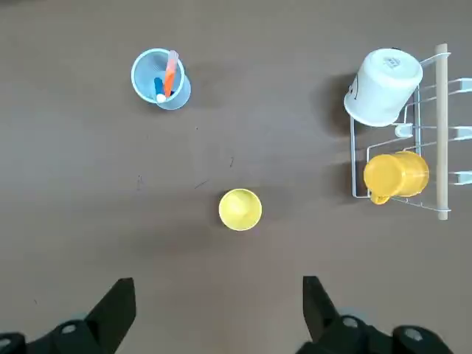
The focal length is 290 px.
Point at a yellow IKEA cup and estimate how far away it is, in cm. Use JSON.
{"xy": [240, 210], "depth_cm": 56.3}
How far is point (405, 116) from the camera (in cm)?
56.5
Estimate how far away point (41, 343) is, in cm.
9.8
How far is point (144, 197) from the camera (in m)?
0.593
